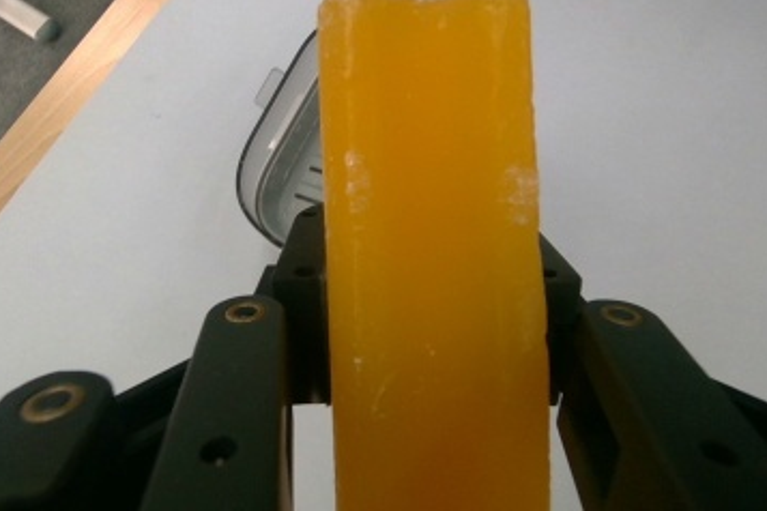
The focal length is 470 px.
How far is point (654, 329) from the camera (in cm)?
7.3
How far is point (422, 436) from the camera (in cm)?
7.3
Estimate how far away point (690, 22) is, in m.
0.262
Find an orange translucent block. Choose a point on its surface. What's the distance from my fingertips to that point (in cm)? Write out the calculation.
Where the fingertips would meet: pixel (396, 233), depth: about 10.8 cm
Orange translucent block: pixel (437, 323), depth: about 7.4 cm
Ahead = object depth - fingertip depth = 7.4 - 10.8 = -3.4 cm
Right of the fingertips: about 0.5 cm
Down from the fingertips: about 1.6 cm
Total distance = sqrt(ahead^2 + right^2 + down^2) = sqrt((-3.4)^2 + 0.5^2 + 1.6^2) = 3.8 cm
